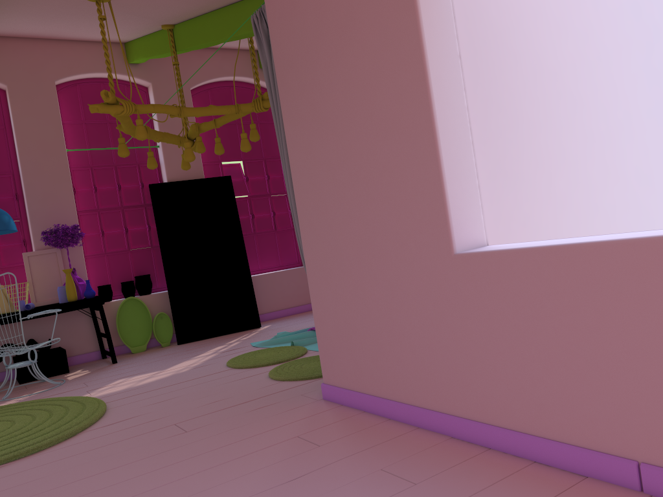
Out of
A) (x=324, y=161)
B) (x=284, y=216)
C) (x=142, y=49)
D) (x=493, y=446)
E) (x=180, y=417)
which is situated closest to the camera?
(x=493, y=446)

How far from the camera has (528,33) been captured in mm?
3242

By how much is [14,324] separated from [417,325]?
5.77 metres

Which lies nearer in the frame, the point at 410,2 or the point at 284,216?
the point at 410,2

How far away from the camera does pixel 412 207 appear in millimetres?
2928

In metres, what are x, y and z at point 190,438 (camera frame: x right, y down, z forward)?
(-0.87, 1.13, 3.54)

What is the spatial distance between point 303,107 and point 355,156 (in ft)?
2.02

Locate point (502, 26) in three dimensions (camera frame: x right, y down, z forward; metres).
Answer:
(0.93, -1.25, 3.13)

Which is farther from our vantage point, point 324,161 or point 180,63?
point 180,63

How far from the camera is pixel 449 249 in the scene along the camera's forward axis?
9.03ft

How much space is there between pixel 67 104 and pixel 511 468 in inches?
285

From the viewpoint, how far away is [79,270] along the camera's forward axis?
7315 millimetres

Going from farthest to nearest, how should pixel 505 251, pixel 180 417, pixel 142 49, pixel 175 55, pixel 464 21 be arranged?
pixel 142 49 > pixel 175 55 > pixel 180 417 > pixel 464 21 > pixel 505 251

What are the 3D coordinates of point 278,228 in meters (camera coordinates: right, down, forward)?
(-0.84, -0.43, 9.11)

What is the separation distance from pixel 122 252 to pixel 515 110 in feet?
20.0

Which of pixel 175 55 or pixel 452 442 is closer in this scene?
pixel 452 442

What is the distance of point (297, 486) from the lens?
102 inches

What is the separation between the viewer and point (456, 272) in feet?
8.97

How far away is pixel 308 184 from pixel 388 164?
833mm

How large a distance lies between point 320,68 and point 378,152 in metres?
0.73

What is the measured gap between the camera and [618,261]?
2.06 meters

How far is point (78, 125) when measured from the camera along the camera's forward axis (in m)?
7.62

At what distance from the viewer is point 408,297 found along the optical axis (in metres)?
3.05
